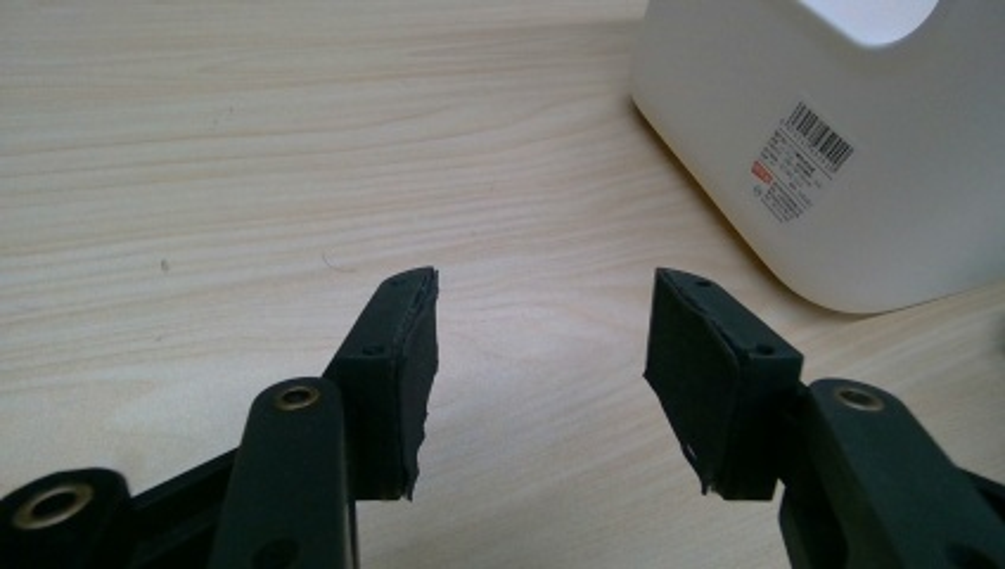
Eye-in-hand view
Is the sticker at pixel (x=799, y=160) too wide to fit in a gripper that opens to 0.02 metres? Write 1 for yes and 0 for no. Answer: 1
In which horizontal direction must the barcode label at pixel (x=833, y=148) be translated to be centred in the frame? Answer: Left
